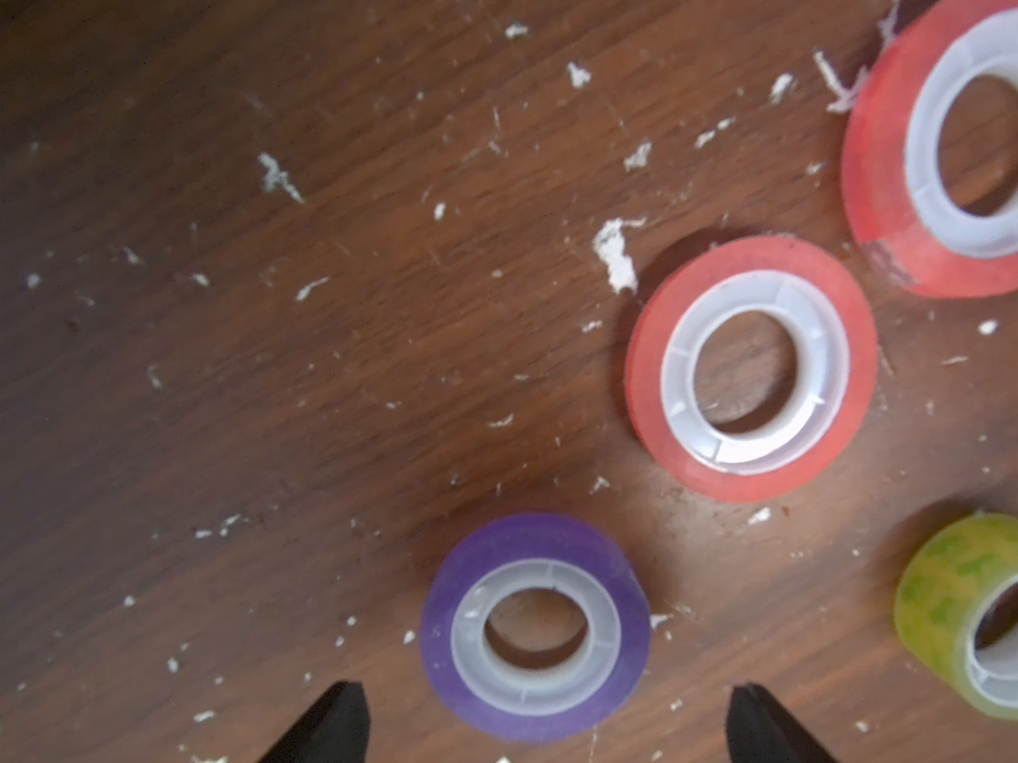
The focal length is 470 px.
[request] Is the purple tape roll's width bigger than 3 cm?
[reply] Yes.
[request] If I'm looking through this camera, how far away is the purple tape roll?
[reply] 10.4 cm.
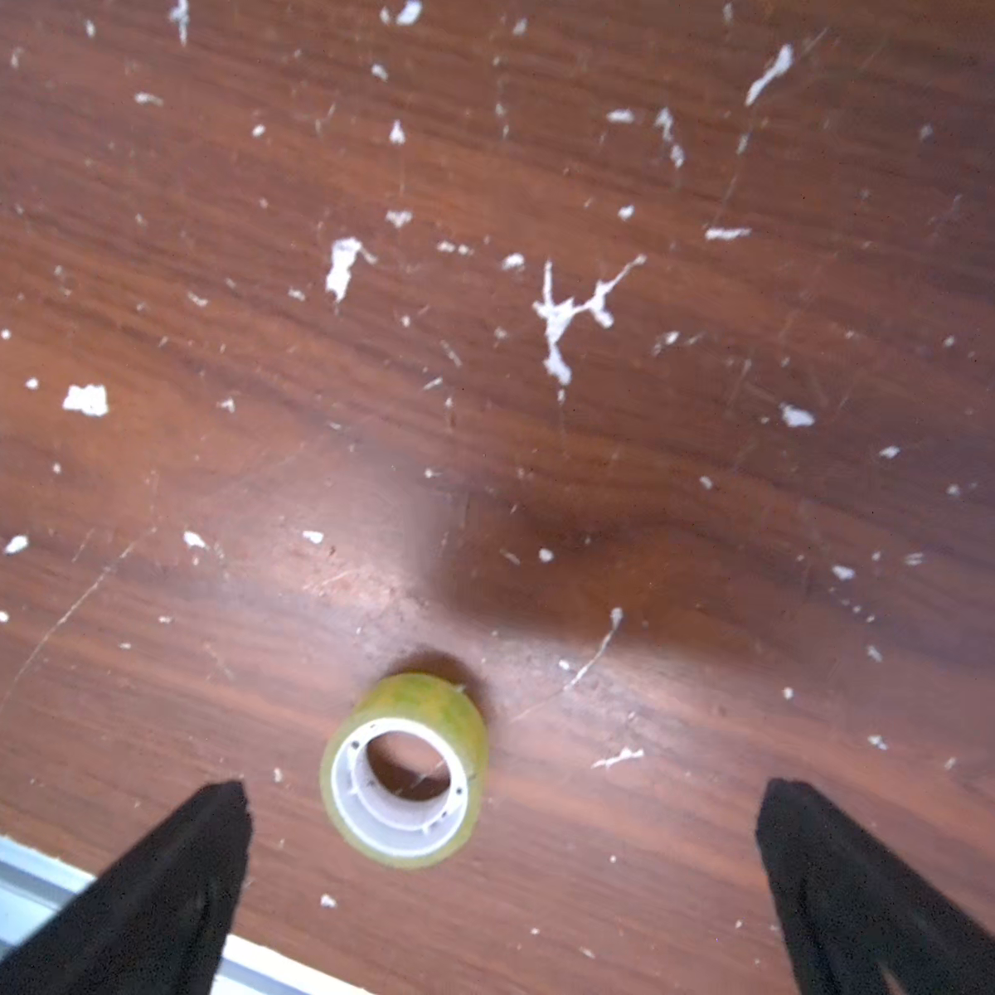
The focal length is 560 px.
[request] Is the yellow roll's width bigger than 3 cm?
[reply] Yes.
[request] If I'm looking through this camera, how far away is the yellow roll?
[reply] 14.9 cm.
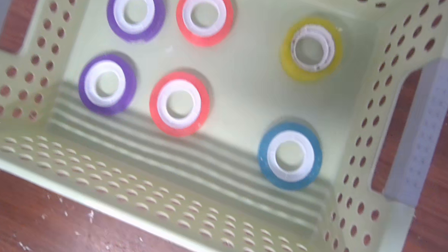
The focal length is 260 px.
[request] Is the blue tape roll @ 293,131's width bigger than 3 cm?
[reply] Yes.
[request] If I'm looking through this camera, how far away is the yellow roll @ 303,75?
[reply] 23.0 cm.
